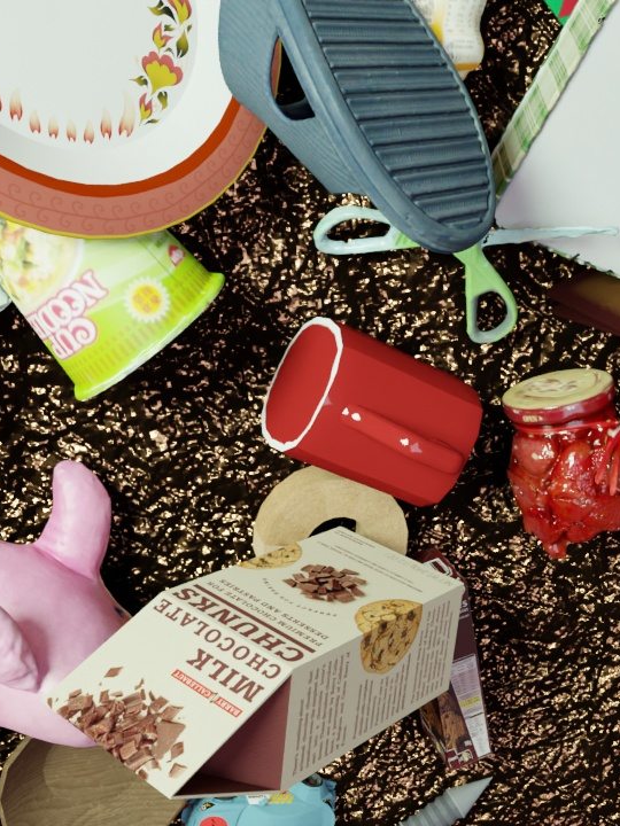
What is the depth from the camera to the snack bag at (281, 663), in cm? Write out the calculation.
Edges: (117, 761), (430, 567)
Physical span parallel to the image plane ≈ 19.1 cm
Apparent span = √((430 - 117)² + (761 - 567)²) = 368 px
Focal length ≈ 1050 px
Distance from the camera = focal length · physical span / apparent span = 1050 · 19.1 / 368 = 54.5 cm
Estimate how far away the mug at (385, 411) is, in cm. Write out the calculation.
Edges: (275, 373), (467, 459)
Physical span parallel to the image plane ≈ 11.9 cm
Apparent span = √((467 - 275)² + (459 - 373)²) = 210 px
Distance from the camera = focal length · physical span / apparent span = 1050 · 11.9 / 210 = 59.5 cm
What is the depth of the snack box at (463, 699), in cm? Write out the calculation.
Edges: (431, 548), (460, 767)
Physical span parallel to the image plane ≈ 14.9 cm
Apparent span = √((460 - 431)² + (767 - 548)²) = 221 px
Distance from the camera = focal length · physical span / apparent span = 1050 · 14.9 / 221 = 70.8 cm
